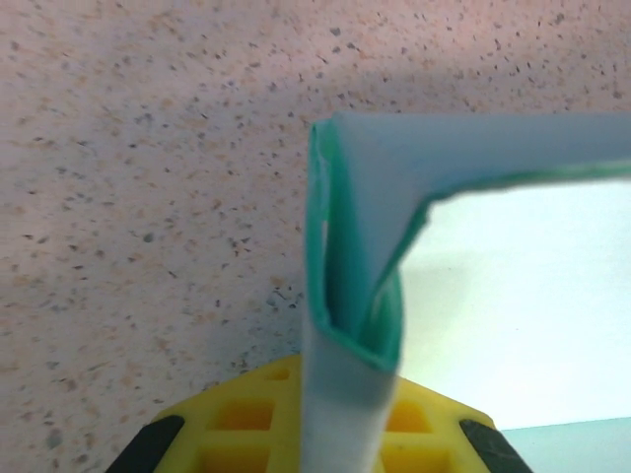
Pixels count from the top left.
What's the depth of the point at (70, 222) in this frame?

12.3 cm

Check whether the point at (542, 356) lies at a greater depth than the point at (153, 54).

No

Distance from camera to the point at (440, 24): does it exceed 26 cm?

No

distance the point at (560, 78) and the paper box @ (513, 286)

12.7 cm

which one closer to camera, the paper box @ (513, 286) or the point at (560, 78)?

The paper box @ (513, 286)

Depth-wise, which is further back, the point at (35, 317) or the point at (404, 97)?

The point at (404, 97)

How far is the point at (35, 317) to the point at (70, 222)?

3.1 cm

